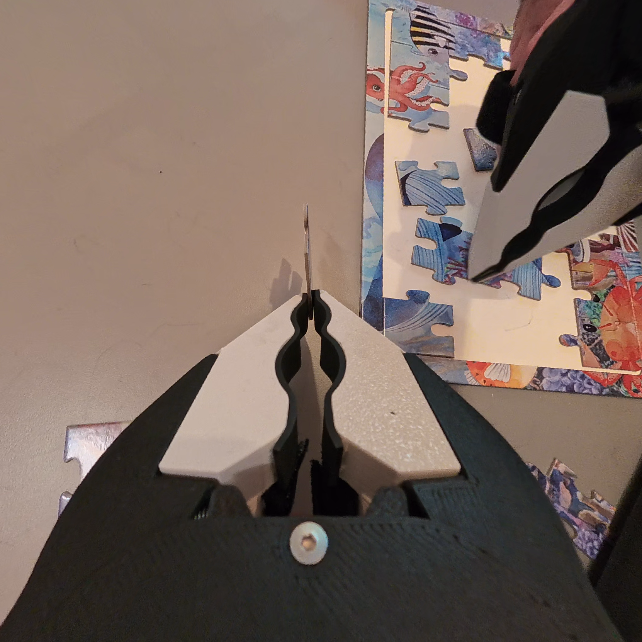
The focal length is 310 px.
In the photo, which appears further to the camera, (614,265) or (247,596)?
(614,265)

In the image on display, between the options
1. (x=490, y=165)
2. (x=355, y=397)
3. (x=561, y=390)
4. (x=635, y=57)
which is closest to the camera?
(x=355, y=397)

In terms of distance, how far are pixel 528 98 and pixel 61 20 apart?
0.890ft

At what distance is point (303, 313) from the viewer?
121mm

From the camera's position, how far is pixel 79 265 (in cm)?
16.3

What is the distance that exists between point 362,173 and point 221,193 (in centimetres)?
9.4

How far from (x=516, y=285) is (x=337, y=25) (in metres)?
0.232

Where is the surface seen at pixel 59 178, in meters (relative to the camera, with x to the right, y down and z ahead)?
(-0.147, -0.080, 0.171)

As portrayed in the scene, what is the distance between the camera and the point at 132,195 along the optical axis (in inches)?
6.98

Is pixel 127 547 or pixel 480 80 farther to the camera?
pixel 480 80

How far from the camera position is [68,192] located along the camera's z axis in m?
0.170

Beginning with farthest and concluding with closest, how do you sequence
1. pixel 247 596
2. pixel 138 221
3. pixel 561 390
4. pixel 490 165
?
pixel 490 165 > pixel 561 390 > pixel 138 221 > pixel 247 596

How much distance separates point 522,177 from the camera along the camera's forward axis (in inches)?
5.53

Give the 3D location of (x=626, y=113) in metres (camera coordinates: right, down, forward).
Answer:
(0.128, -0.087, 0.138)

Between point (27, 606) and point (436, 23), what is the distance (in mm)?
378

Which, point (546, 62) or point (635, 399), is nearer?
point (546, 62)

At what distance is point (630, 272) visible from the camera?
239 millimetres

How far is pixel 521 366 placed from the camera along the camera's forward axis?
20.2 cm

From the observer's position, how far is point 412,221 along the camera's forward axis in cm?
21.2

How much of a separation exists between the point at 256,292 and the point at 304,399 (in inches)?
2.64

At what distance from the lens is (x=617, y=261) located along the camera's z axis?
238mm

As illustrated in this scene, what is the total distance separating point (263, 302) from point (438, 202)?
0.458 feet

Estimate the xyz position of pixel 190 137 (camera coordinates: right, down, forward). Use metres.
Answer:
(-0.082, -0.114, 0.193)
